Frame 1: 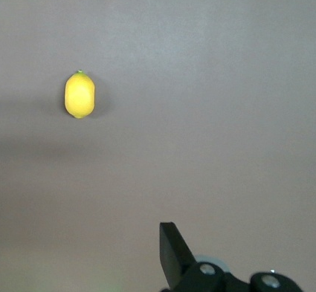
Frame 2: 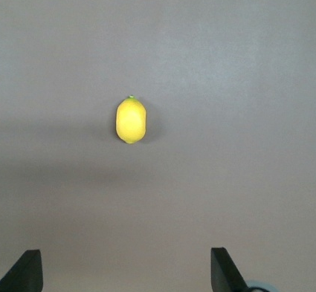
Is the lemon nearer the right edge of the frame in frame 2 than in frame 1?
yes
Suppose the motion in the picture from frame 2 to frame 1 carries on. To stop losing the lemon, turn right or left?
left
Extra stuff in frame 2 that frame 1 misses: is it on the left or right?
left
